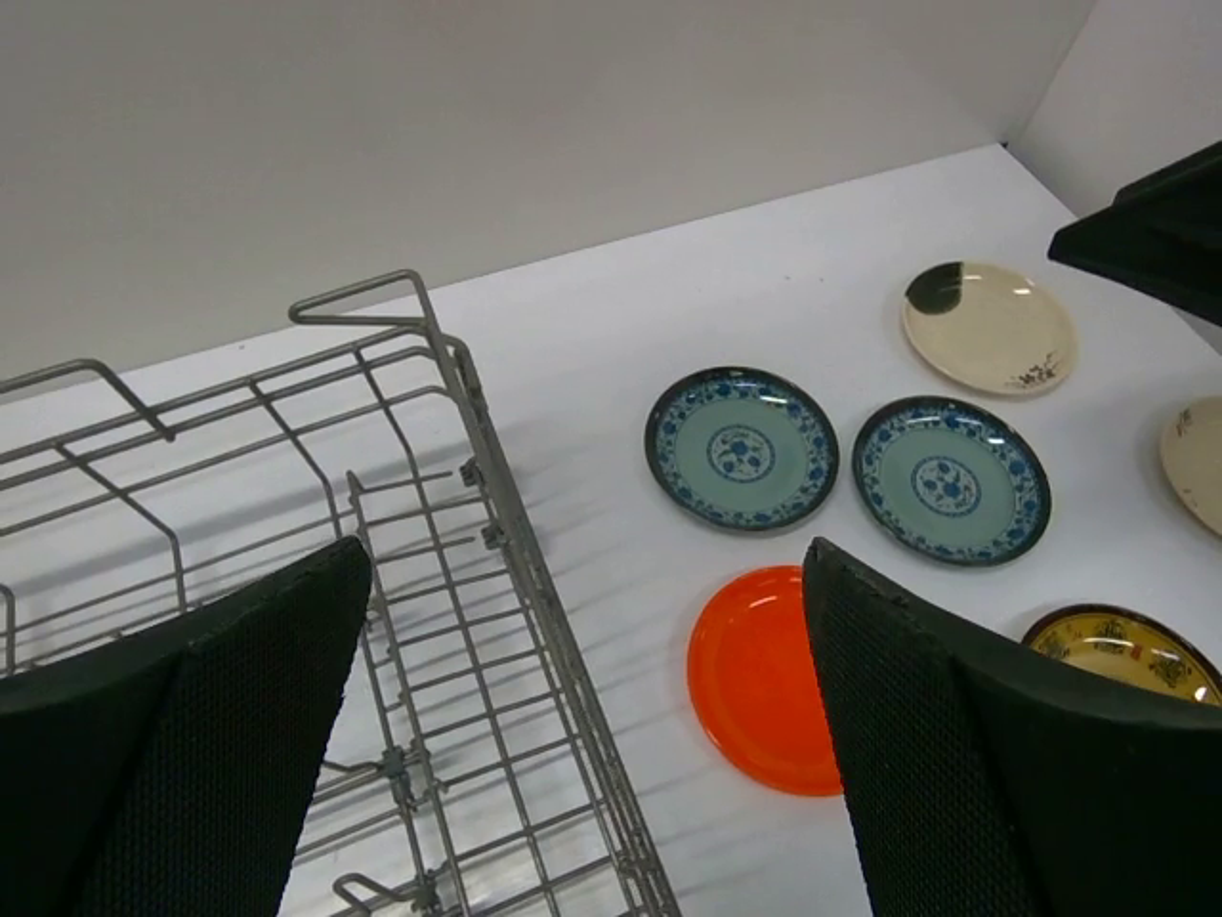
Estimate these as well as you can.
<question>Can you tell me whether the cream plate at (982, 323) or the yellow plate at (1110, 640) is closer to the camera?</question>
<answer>The yellow plate</answer>
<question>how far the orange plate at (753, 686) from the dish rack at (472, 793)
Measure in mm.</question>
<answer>191 millimetres</answer>
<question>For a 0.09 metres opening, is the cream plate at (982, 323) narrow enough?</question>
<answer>No</answer>
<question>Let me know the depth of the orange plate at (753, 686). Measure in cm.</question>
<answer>49 centimetres</answer>
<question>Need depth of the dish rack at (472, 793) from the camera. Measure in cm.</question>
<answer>46 centimetres</answer>
